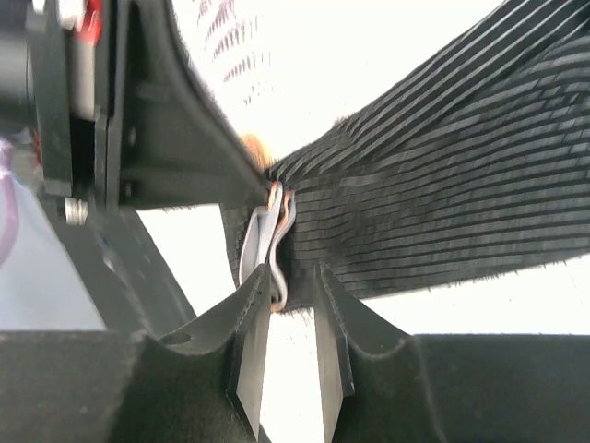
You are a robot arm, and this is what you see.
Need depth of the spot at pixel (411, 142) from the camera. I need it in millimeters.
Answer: The spot at pixel (411, 142) sits about 175 millimeters away.
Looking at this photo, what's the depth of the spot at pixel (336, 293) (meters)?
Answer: Looks like 0.108 meters.
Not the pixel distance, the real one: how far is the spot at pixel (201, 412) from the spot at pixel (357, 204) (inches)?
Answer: About 5.8 inches.
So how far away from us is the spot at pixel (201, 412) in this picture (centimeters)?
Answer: That's 5.7 centimeters.
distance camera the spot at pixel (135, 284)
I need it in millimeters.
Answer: Roughly 312 millimeters.
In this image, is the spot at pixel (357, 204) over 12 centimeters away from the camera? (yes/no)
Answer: yes
